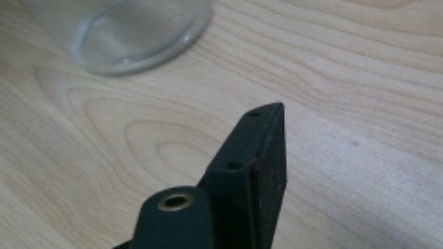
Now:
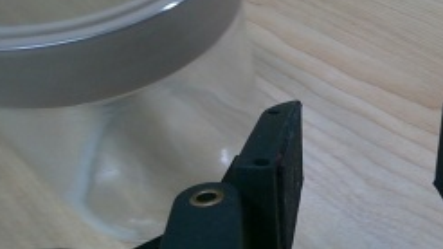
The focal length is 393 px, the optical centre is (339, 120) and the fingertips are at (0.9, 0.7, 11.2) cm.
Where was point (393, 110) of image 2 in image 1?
[350, 15]
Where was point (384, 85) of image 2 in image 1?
out of view
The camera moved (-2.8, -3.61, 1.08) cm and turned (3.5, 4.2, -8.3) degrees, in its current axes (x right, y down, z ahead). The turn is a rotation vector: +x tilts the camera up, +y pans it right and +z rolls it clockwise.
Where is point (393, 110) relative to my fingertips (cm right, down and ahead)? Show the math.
In image 1: (350, 15)
Lens distortion: small
Without the rotation = (350, 15) rotated by (-3.5, -4.2, 8.3) degrees = (334, 41)
Shift in y = 41 - 110 = -69 px
Pixels from centre = 41 - 120 = -79 px
Depth = (focal length · move down - pixels from centre · move ahead) / shift = (393 · (-3.61) - (-79) · 1.08) / (-69) = (-1418.73 - (-85.32)) / (-69) = -1333.41 / (-69) = 19.3 cm
Right of the camera = (x - centre x) · depth / focal length = (393 - 339) · 19.3 / 393 = 2.7 cm
Down from the camera = (y - centre y) · depth / focal length = (110 - 120) · 19.3 / 393 = -0.5 cm
Offset = (right, down, depth) - fingertips = (2.7, -0.5, 19.3) - (0.9, 0.7, 11.2) = (1.8, -1.2, 8.1) cm
Would closing now pinch that exact spot? no
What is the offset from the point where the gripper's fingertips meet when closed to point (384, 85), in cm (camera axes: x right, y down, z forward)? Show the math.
In image 1: out of view, so can't triangulate
Depth ≈ 20.0 cm
Right of the camera = (x - centre x) · depth / focal length = (384 - 339) · 20.0 / 393 = 2.3 cm
Down from the camera = (y - centre y) · depth / focal length = (85 - 120) · 20.0 / 393 = -1.8 cm
Offset = (right, down, depth) - fingertips = (2.3, -1.8, 20.0) - (0.9, 0.7, 11.2) = (1.4, -2.5, 8.8) cm
Would closing now pinch that exact spot? no
